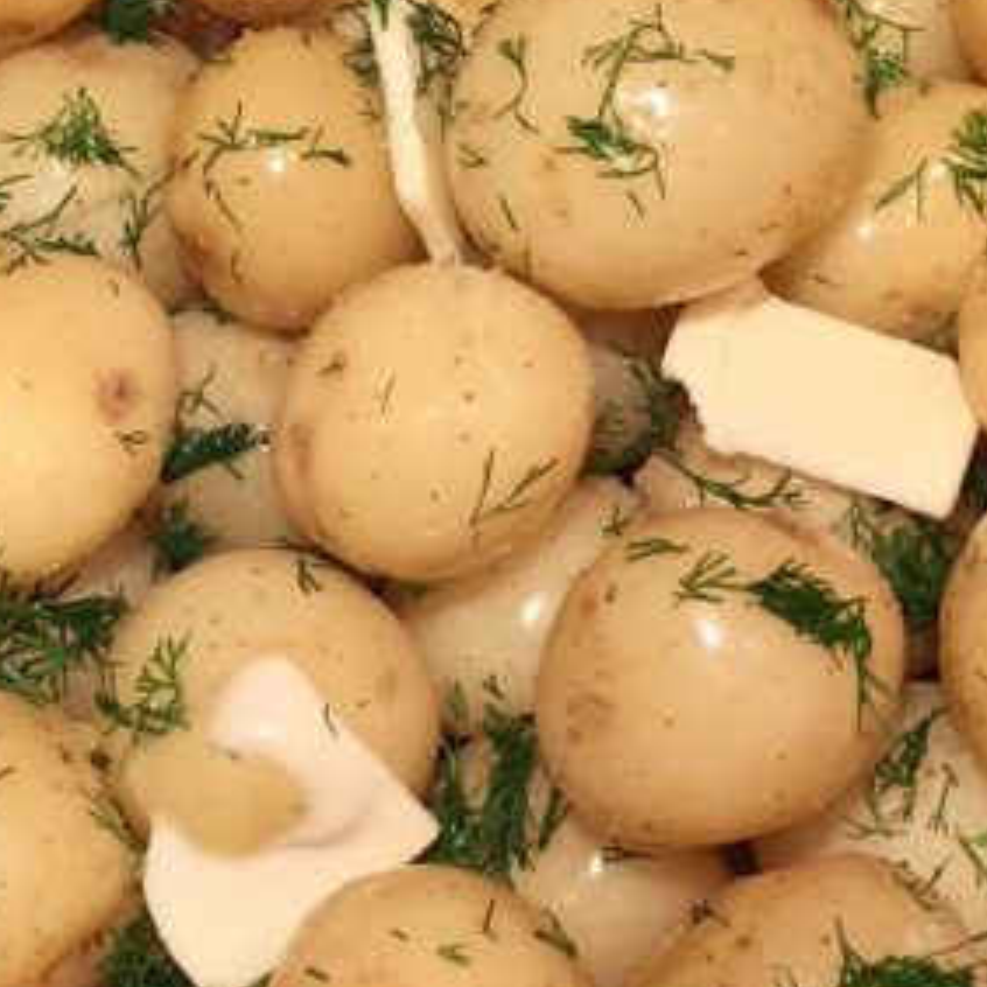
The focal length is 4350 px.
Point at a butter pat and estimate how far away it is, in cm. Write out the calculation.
Location: (292, 862)
Edges: (197, 985), (341, 722)
Size in pixels = sqrt((341 - 197)^2 + (985 - 722)^2) = 300 px
True size ≈ 2.9 cm
Depth = focal length * true size / size in pixels = 4350 * 2.9 / 300 = 42.0 cm
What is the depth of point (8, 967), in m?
0.410
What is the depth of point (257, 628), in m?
0.425
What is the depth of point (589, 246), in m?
0.430
